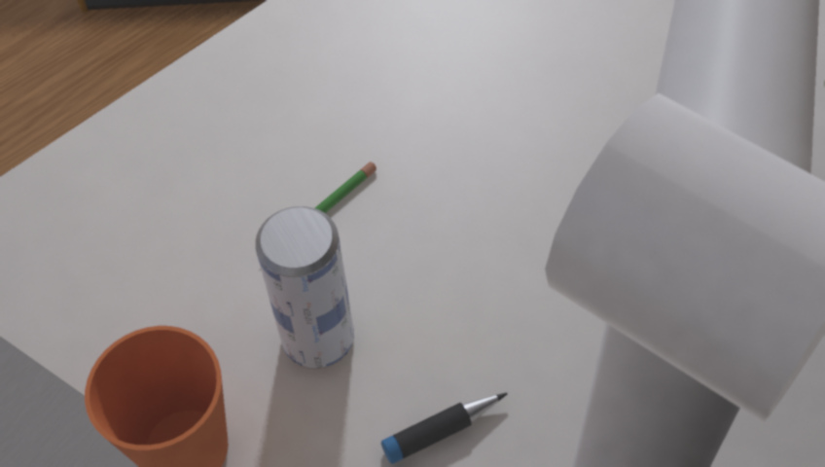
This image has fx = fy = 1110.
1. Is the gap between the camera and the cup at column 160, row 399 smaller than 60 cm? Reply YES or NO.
NO
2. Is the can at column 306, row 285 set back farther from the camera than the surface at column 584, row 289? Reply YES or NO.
YES
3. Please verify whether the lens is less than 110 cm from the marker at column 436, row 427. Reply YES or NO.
YES
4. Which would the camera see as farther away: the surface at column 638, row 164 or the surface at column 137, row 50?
the surface at column 137, row 50
